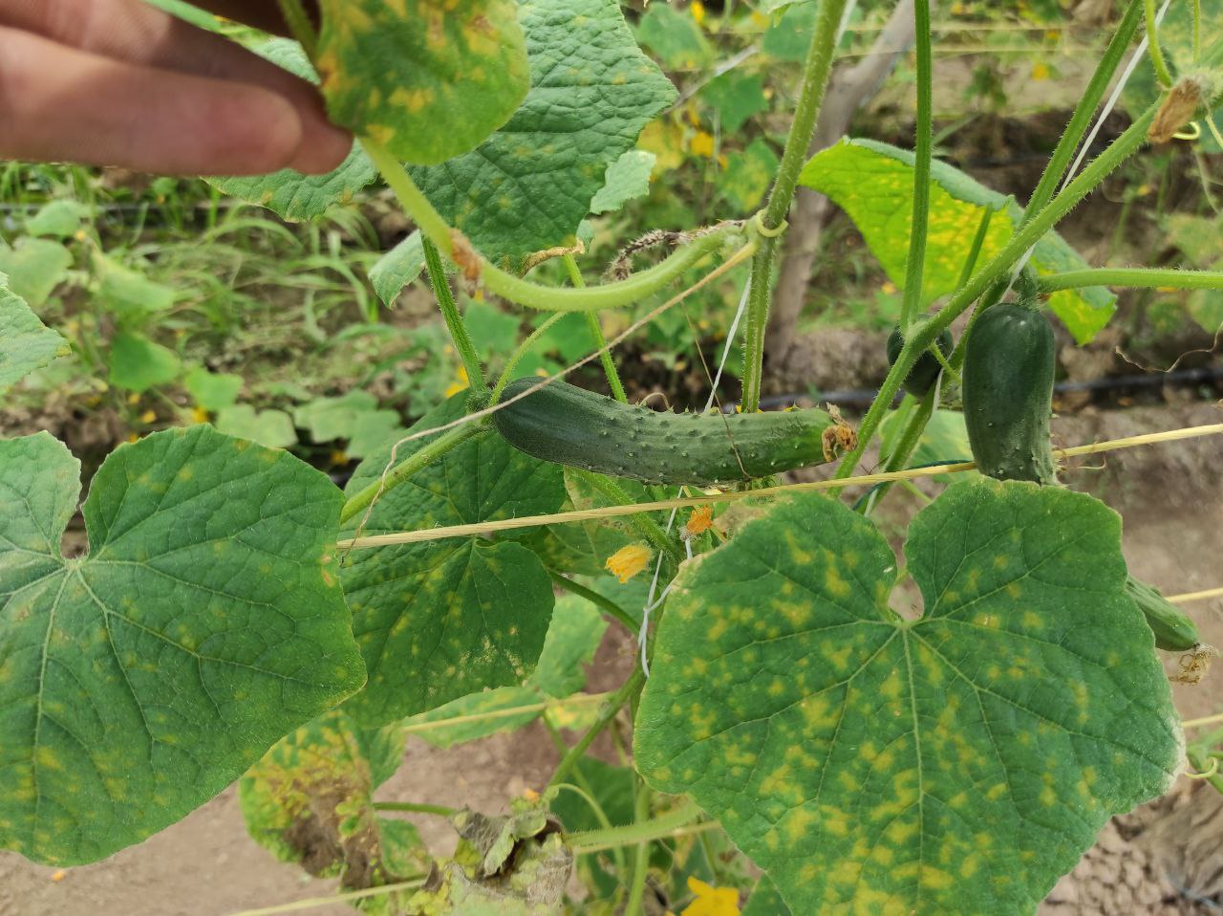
Q: Quick sanity check: the small cucumber at (657, 437) more than 10 centimetres out from the camera?
A: yes
Q: Work out how far the plant stem at (990, 275) is from the camera's viewpoint. (in centimetres)
A: 32.7
Q: is the green leaf at (449, 580) further away than 30 centimetres from cam
A: yes
Q: Camera-to-yellow spotted leaf at (951, 226) range? (in centimetres)
A: 45.7
